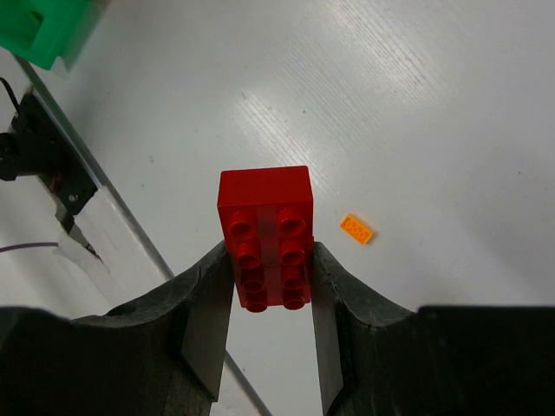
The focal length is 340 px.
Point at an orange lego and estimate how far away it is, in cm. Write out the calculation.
Location: (356, 229)
Edges: (344, 219), (369, 238)
Size in the image = √((369 − 344)² + (238 − 219)²) = 31 px
True size ≈ 3.1 cm
Distance = focal length × true size / size in the image = 340 × 3.1 / 31 = 34.0 cm
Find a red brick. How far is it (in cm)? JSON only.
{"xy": [265, 227], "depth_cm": 11.9}
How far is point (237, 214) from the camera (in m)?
0.11
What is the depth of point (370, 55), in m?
0.33
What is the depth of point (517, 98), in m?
0.28
